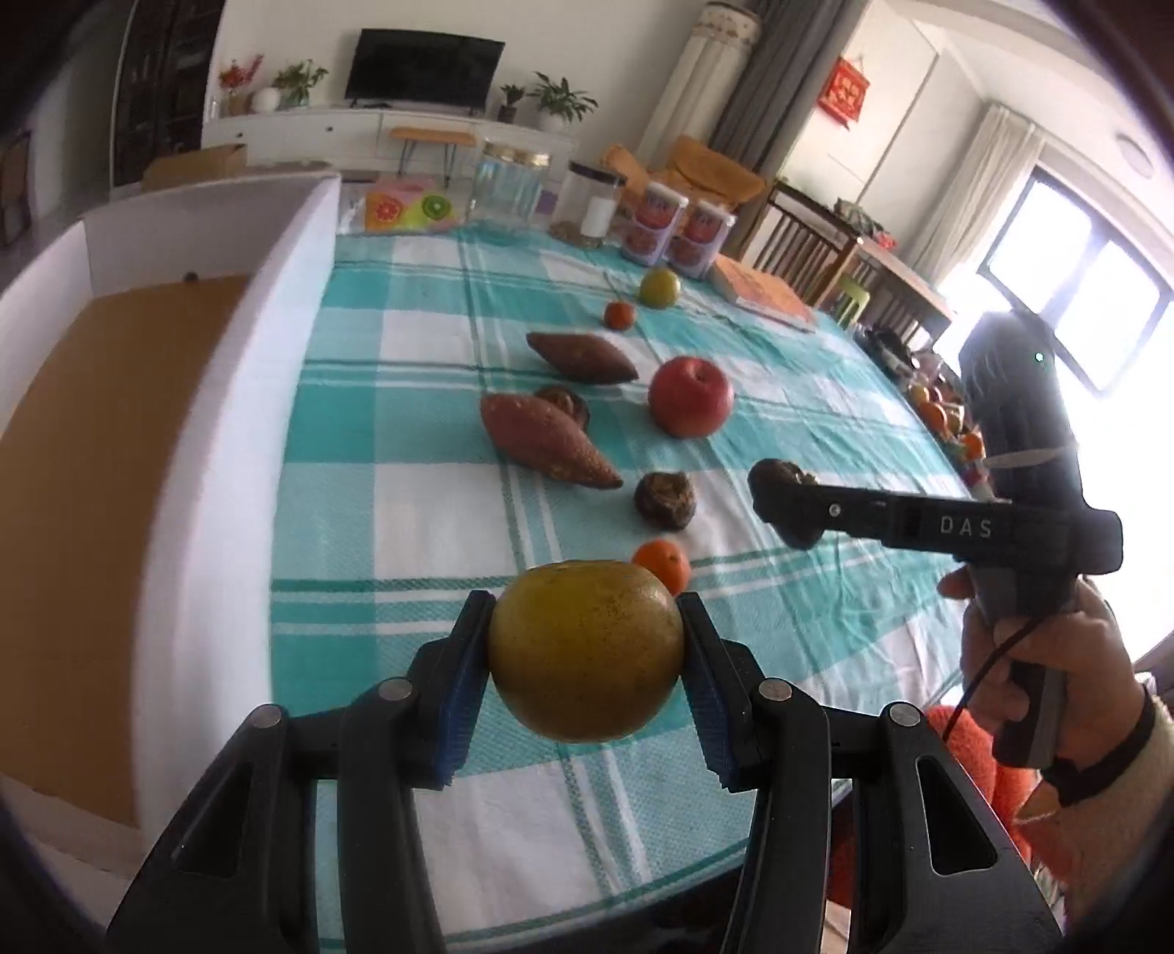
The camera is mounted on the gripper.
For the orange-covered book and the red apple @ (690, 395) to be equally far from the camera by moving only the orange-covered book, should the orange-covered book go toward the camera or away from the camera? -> Toward the camera
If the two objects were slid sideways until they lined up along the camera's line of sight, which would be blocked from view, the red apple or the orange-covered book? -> The orange-covered book
